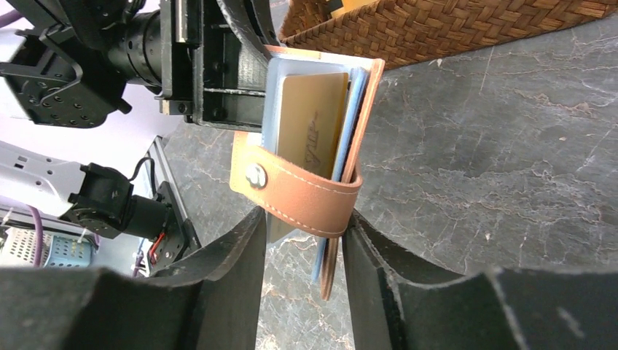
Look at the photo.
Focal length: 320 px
Question: Does the left side of the frame lie nearer to the brown wicker basket at pixel (406, 32) than the right side does?
Answer: no

Question: Hit the brown wicker basket at pixel (406, 32) from its left side, as seen in the image: would it move toward the picture's middle?
Answer: no

